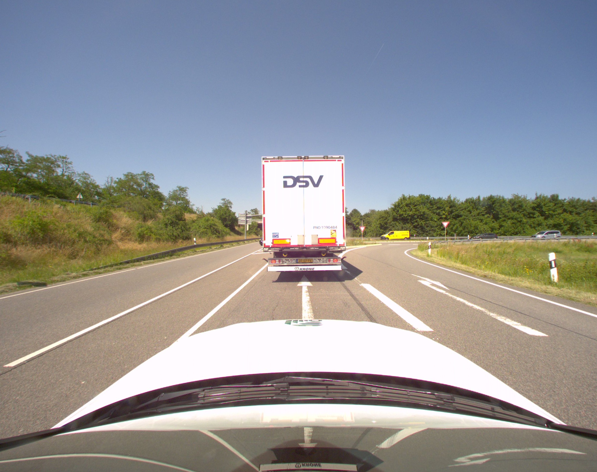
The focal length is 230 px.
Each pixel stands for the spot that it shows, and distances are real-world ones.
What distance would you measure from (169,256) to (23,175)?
26479 mm

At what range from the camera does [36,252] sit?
1162 centimetres

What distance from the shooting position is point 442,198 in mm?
52926

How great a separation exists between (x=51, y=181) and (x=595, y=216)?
98.5 meters

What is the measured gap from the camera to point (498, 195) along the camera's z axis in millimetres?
52468

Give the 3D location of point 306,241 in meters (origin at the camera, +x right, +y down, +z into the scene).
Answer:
(0.25, 0.17, 7.48)

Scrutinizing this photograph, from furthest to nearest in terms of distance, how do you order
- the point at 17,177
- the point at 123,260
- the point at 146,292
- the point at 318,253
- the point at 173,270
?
the point at 17,177 > the point at 123,260 > the point at 173,270 > the point at 318,253 > the point at 146,292

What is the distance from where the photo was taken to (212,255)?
59.7 ft

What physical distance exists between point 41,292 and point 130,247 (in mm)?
12835

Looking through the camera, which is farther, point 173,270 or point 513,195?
point 513,195

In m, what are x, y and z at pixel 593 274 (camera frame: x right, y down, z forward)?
(11.45, 1.47, 8.76)

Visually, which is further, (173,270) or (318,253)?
(173,270)

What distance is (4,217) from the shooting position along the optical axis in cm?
1378

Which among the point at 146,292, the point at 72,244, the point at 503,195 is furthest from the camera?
the point at 503,195

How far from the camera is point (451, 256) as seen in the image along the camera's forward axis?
16.0 m

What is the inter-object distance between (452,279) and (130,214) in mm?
30418

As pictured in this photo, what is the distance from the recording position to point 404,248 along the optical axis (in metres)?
24.5

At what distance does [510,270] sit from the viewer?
9.62 m

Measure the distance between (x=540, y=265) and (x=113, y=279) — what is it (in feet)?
59.4

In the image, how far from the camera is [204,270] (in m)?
10.2

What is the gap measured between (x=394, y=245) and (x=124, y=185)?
6084cm

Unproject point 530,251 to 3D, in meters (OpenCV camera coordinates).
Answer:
(29.65, 1.91, 28.86)

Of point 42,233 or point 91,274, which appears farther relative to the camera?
point 42,233
